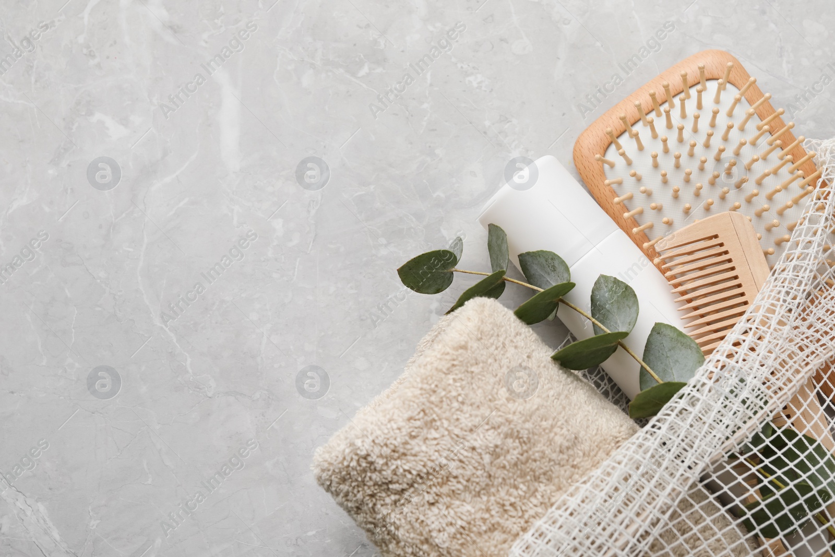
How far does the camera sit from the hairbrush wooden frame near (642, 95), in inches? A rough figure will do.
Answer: 12 inches
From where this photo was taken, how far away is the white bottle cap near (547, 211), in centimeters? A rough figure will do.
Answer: 28 centimeters
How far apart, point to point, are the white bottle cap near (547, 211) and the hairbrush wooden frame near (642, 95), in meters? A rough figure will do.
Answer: 0.07 meters
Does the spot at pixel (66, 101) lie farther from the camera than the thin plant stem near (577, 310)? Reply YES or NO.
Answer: YES
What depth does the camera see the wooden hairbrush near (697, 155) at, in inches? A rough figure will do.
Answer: 11 inches
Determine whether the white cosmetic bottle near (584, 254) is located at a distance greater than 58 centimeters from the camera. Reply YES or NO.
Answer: NO
